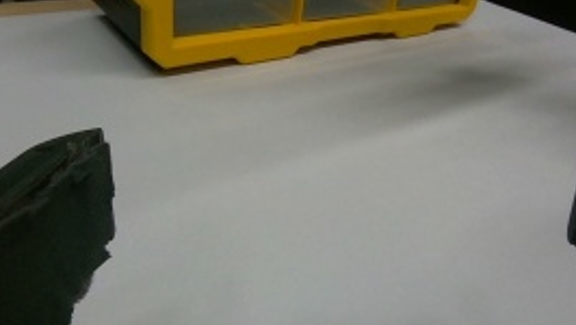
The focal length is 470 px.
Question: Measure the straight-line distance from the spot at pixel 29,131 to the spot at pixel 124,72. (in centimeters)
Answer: 9.1

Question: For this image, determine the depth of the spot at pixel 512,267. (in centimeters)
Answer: 23.2

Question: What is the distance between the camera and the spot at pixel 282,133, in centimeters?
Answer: 30.4

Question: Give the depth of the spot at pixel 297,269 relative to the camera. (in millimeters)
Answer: 214

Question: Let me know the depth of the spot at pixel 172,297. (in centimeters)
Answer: 19.3

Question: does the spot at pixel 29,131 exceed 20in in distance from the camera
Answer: No

